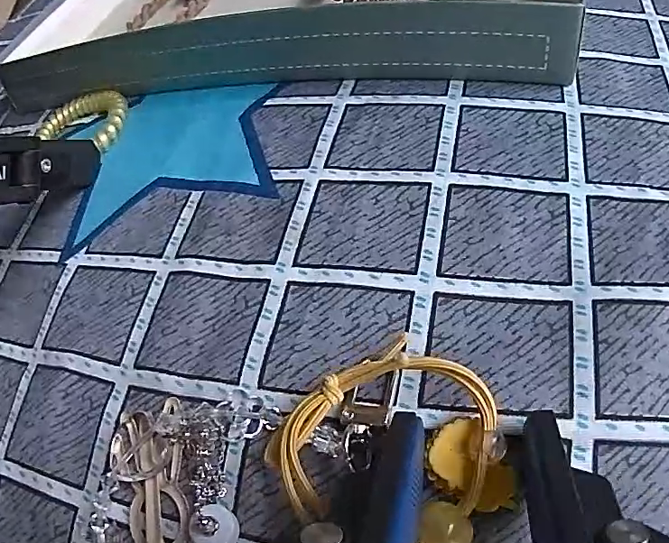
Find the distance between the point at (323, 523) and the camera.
3.2 in.
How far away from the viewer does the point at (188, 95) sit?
9.2 in.
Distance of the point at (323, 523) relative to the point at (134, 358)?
3.9 in.
